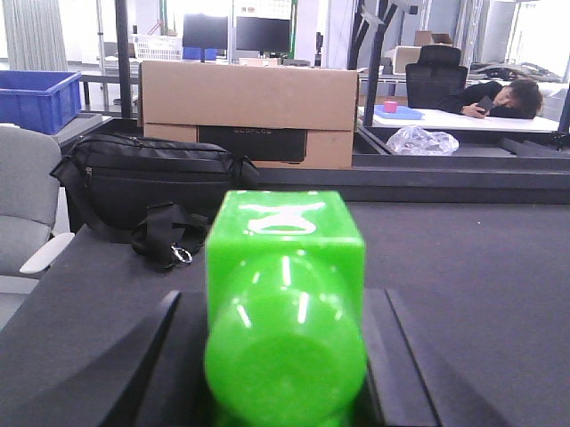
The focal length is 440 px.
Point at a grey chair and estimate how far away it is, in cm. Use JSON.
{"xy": [26, 205], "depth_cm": 111.9}
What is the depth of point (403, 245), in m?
0.800
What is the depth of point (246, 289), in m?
0.078
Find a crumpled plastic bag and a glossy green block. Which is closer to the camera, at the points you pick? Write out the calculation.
Crumpled plastic bag: at (423, 139), depth ≈ 169.8 cm
Glossy green block: at (285, 257), depth ≈ 8.3 cm
Depths: 8.3 < 169.8
Closer: glossy green block
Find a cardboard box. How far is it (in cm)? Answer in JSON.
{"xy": [249, 108], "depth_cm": 92.2}
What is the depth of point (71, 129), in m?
1.504
